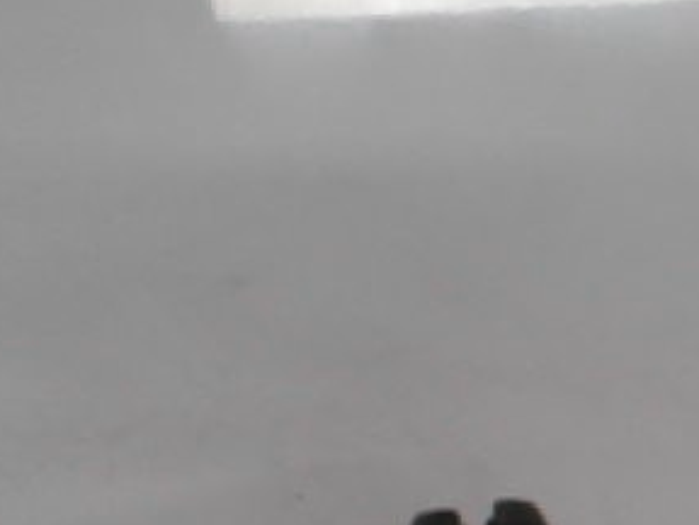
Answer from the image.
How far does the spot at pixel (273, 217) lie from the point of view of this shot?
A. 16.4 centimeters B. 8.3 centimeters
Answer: A.
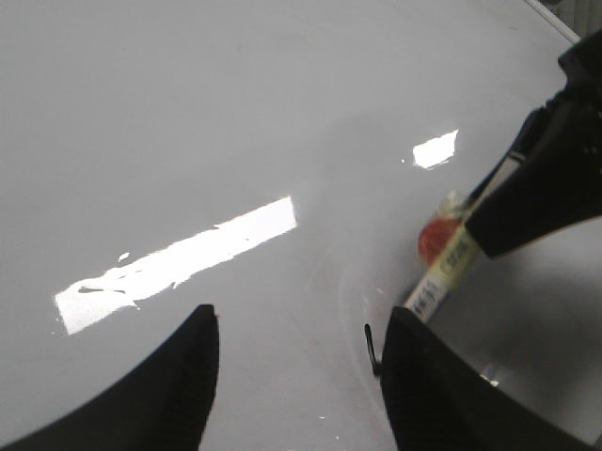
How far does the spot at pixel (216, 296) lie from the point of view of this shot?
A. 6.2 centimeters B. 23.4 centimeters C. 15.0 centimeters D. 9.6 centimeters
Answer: B.
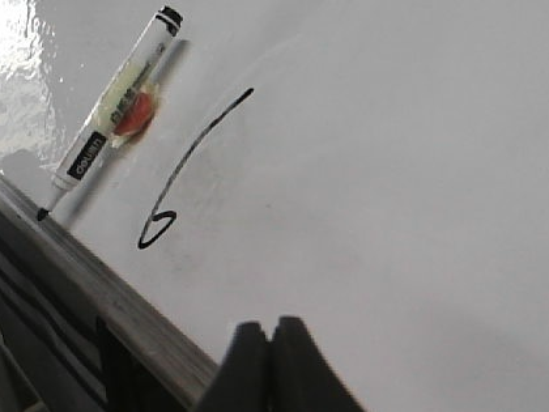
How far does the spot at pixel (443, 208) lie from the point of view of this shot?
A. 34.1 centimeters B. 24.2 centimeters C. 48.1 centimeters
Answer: B.
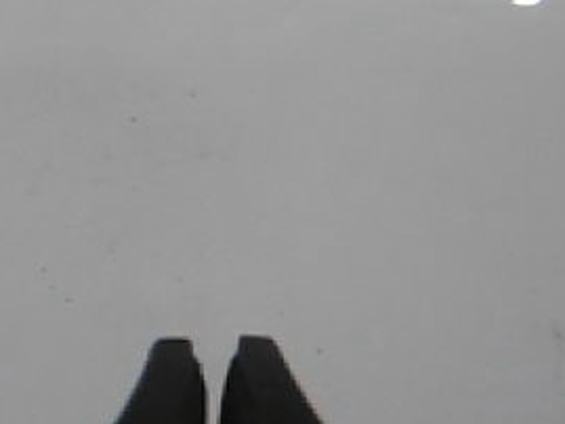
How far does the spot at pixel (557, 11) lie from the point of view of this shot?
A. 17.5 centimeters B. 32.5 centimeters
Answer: A.
